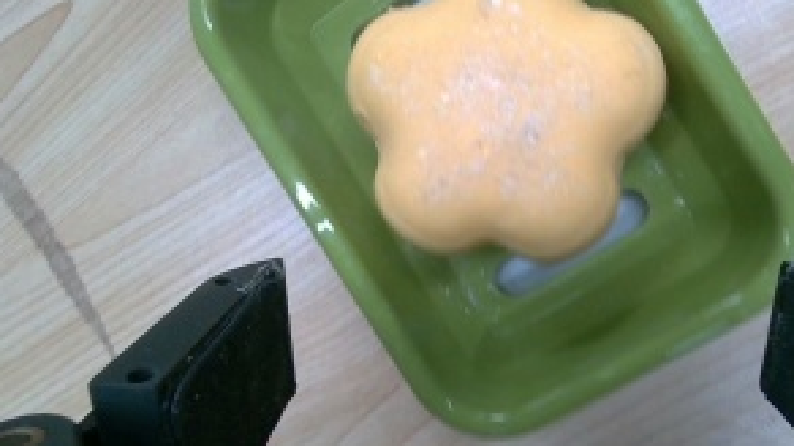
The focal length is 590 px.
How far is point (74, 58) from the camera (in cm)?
17.3
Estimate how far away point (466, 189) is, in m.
0.114
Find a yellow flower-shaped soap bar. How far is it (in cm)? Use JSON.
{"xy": [509, 80], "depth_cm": 11.1}
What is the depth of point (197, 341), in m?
0.072
